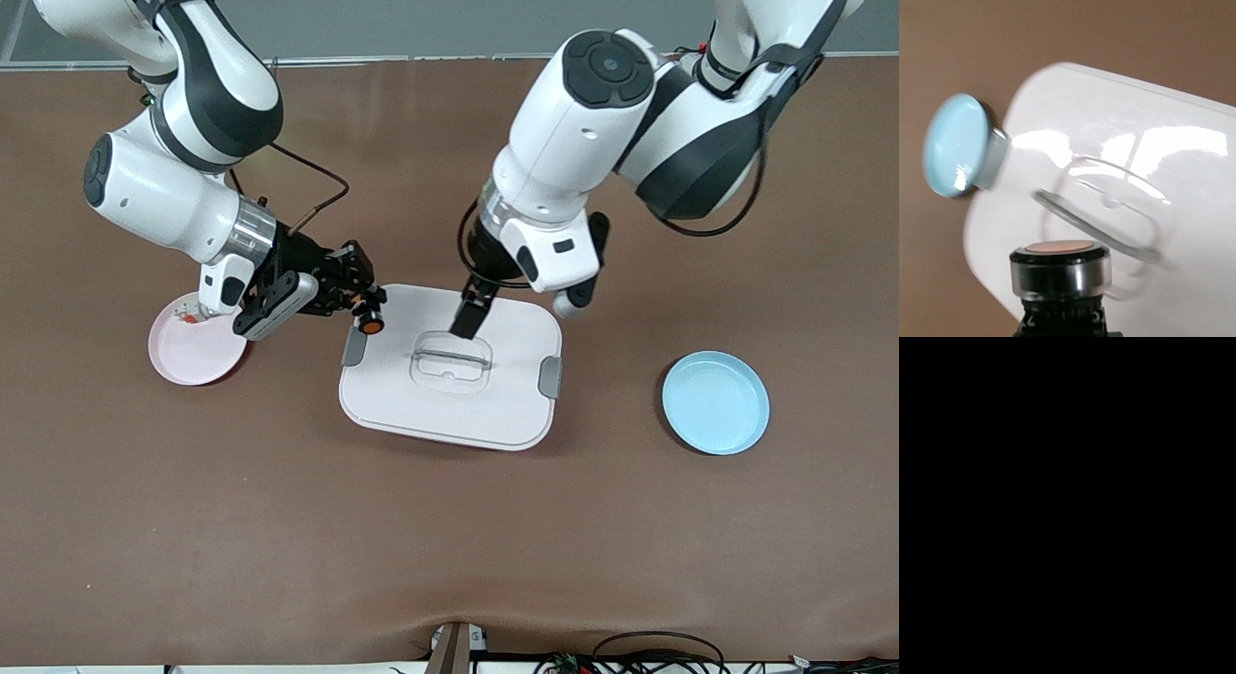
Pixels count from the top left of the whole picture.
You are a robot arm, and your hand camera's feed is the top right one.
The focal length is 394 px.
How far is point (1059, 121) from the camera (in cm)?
35.8
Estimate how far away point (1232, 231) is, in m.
0.253
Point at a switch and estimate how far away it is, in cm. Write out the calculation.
Pixel: (1061, 280)
Edges: (1021, 303), (1101, 296)
Size in the image = sqrt((1101 - 1021)^2 + (303 - 296)^2) = 80 px
Actual size: about 2.6 cm
Distance from the camera = focal length * actual size / size in the image = 394 * 2.6 / 80 = 12.8 cm
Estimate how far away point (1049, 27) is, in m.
0.612
